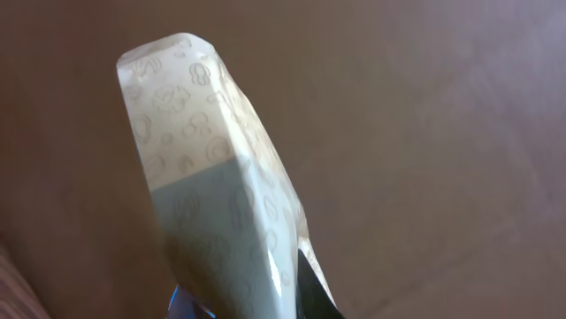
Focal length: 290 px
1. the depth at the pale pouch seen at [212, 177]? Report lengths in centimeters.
I'd say 6.4 centimeters.
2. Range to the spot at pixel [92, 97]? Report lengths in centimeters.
27.4 centimeters from the camera.
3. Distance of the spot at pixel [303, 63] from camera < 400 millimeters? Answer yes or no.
yes
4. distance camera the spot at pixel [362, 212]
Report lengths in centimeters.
I'd estimate 25.1 centimeters.
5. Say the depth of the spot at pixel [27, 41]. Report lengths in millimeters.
It's about 281 millimeters away.
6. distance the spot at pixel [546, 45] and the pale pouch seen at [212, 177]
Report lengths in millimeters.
The distance is about 301 millimeters.
